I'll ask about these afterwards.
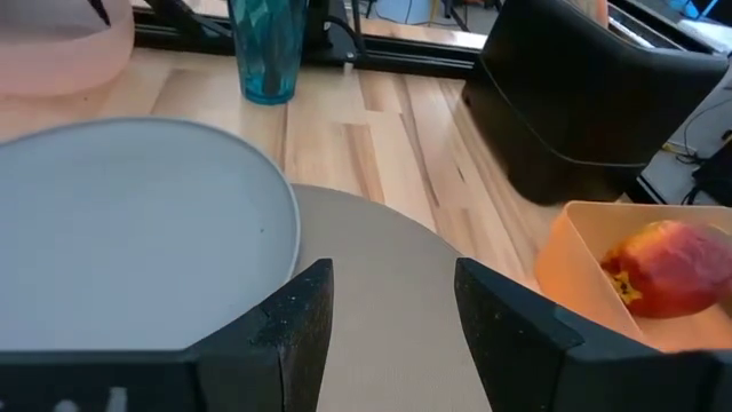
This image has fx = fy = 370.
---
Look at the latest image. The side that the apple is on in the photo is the right.
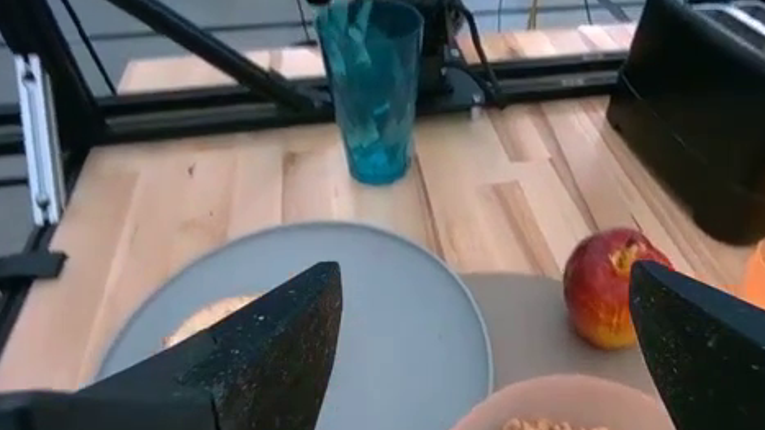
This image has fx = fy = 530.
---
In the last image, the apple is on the right.
